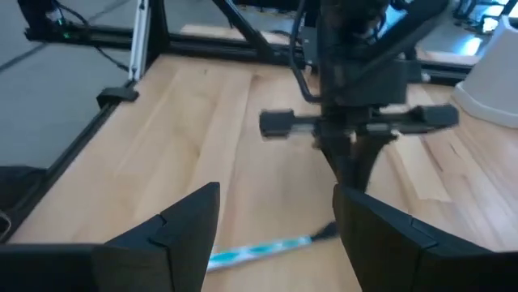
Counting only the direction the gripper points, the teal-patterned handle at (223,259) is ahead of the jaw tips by 9.2 cm.
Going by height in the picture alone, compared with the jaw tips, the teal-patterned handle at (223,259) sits lower.
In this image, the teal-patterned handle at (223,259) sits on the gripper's left.
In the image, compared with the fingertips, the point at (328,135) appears higher.
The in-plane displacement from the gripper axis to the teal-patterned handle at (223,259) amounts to 4.1 cm to the left and 12.4 cm down.
